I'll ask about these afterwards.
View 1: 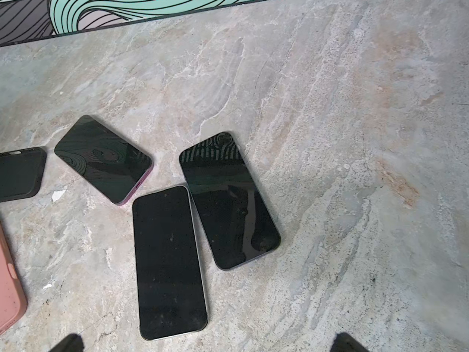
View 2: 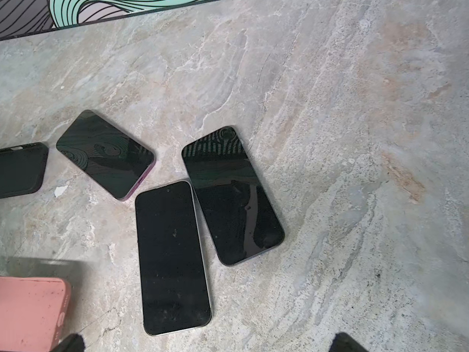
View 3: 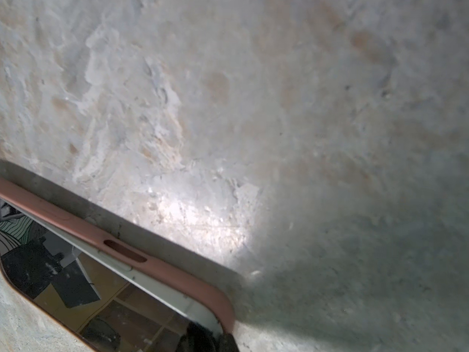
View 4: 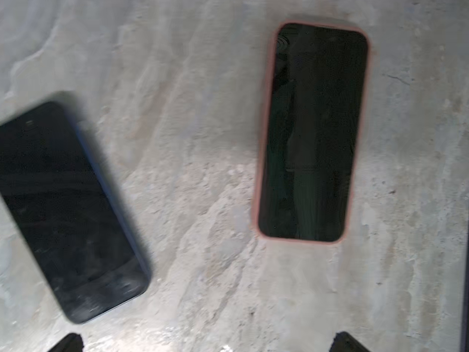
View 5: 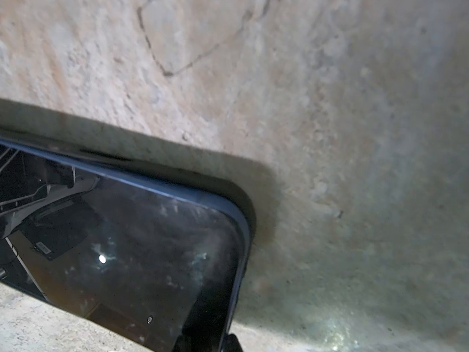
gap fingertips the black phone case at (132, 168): 7 cm
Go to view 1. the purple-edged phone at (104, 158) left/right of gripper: left
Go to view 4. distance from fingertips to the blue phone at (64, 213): 14 cm
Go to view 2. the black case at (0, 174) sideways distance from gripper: left by 30 cm
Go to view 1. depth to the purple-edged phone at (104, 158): 34 cm
